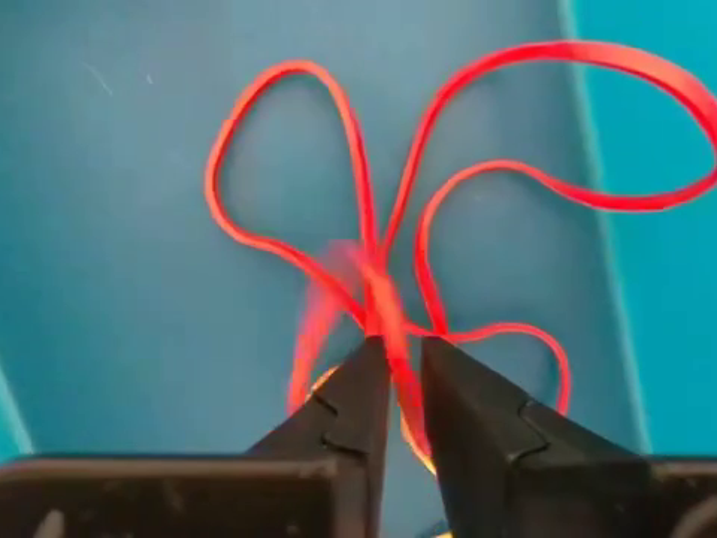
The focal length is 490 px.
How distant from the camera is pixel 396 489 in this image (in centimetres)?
13.1

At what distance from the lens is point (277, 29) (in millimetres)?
113

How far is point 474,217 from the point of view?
0.119 meters

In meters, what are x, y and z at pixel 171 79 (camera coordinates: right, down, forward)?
(-0.045, -0.045, 0.115)

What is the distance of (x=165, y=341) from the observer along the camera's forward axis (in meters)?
0.125

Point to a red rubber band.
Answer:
(462, 175)

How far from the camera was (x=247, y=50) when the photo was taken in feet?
0.372

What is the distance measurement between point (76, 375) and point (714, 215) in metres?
0.168

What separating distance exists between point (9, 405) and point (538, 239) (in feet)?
0.478

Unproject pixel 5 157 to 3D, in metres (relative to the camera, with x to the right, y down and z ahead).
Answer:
(-0.087, -0.027, 0.118)

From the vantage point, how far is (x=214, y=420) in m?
0.128

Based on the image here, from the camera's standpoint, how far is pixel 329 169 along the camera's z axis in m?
0.117

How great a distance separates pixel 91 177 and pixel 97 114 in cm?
1.5

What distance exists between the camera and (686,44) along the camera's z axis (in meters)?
0.111

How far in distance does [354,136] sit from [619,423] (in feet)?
0.331
